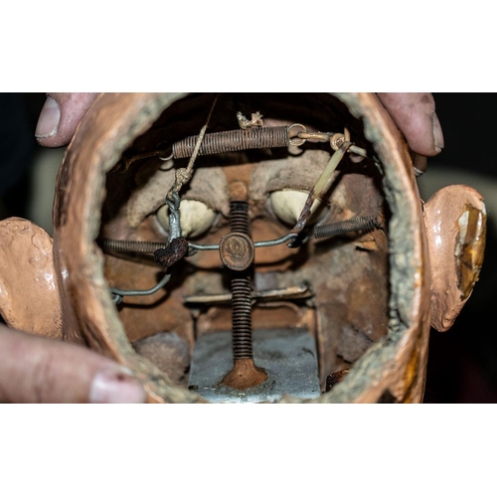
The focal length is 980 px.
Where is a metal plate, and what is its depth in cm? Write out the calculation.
Position in the image: (267, 355)
Edges: (190, 370), (316, 363)
Apparent span = sqrt((316 - 190)^2 + (370 - 363)^2) = 126 px
True span ≈ 5.2 cm
Distance = focal length * true span / apparent span = 980 * 5.2 / 126 = 40.4 cm
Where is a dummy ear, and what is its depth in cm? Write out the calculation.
Position in the image: (454, 249)
Edges: (445, 330), (459, 185)
Apparent span = sqrt((459 - 445)^2 + (330 - 185)^2) = 146 px
True span ≈ 5.1 cm
Distance = focal length * true span / apparent span = 980 * 5.1 / 146 = 34.2 cm
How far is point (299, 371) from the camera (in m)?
0.390
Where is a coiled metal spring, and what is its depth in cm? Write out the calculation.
Position in the image: (242, 288)
Edges: (240, 201), (242, 358)
Apparent span = sqrt((242 - 240)^2 + (358 - 201)^2) = 157 px
True span ≈ 6.5 cm
Distance = focal length * true span / apparent span = 980 * 6.5 / 157 = 40.6 cm
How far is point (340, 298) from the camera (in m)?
0.433
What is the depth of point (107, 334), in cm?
30.4
